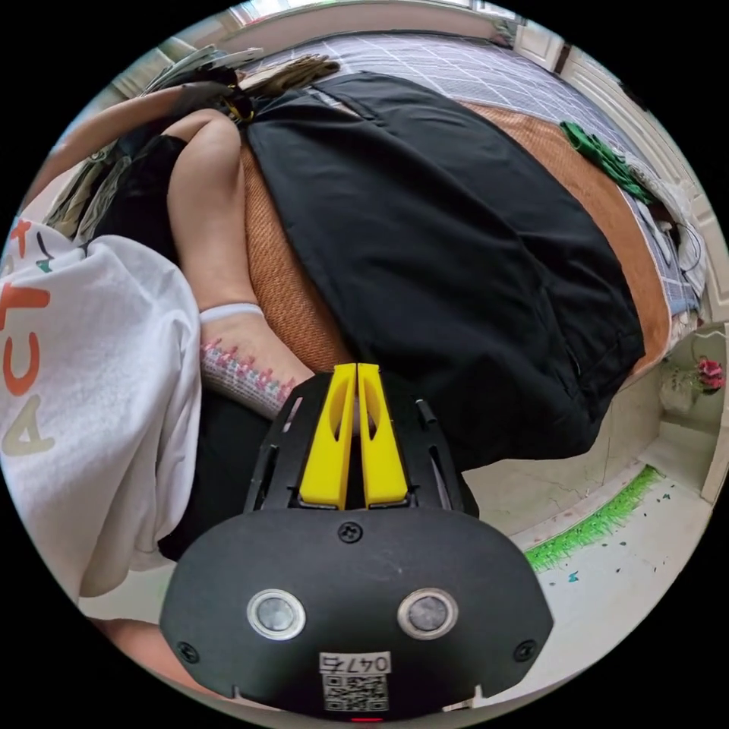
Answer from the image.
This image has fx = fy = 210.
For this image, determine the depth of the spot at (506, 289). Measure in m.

0.279

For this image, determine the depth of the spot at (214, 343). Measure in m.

0.274

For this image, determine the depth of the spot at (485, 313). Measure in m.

0.293

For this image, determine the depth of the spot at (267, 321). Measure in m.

0.349

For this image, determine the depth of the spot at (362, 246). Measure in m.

0.316

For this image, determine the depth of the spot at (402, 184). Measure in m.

0.295

